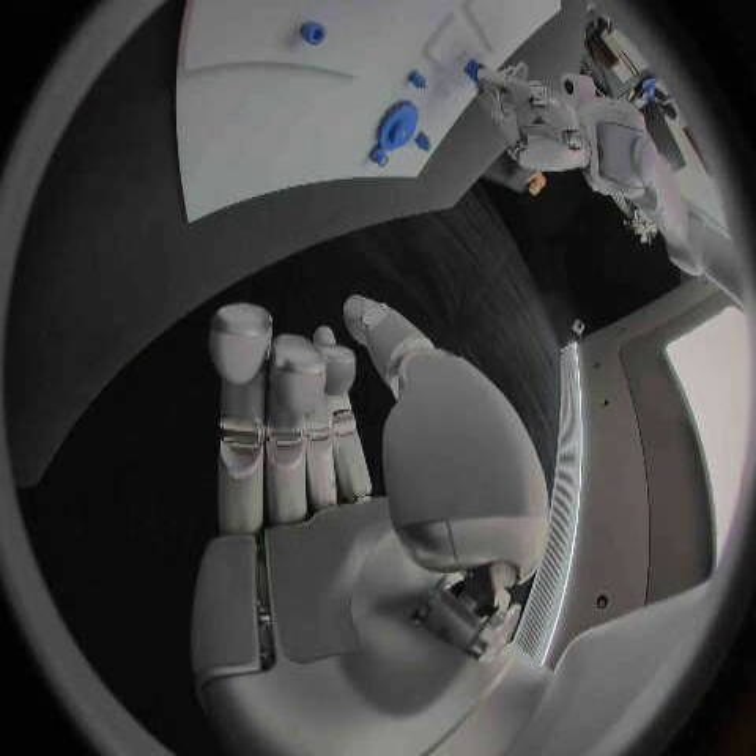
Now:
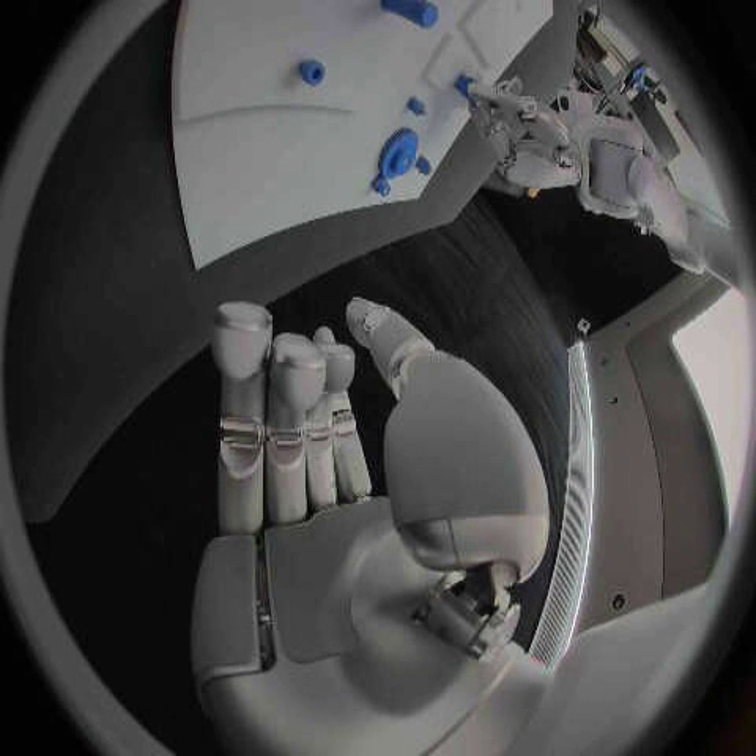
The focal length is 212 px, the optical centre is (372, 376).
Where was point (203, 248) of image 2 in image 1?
[198, 201]
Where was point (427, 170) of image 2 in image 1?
[427, 147]
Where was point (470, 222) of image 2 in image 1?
[468, 212]
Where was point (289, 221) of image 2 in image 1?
[284, 182]
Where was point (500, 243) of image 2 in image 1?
[499, 237]
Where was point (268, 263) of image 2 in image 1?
[262, 225]
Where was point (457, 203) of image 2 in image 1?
[457, 189]
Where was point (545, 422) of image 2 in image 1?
[535, 419]
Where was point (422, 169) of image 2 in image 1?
[422, 145]
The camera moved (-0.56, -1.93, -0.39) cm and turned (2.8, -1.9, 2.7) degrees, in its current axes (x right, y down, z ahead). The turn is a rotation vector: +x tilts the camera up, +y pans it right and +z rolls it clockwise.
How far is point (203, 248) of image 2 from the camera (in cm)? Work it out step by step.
In image 1: (198, 201)
Lens distortion: too large to triangulate
Depth by eye ≈ 13.3 cm
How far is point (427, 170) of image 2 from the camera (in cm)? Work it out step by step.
In image 1: (427, 147)
Lens distortion: too large to triangulate
Depth by eye ≈ 25.1 cm
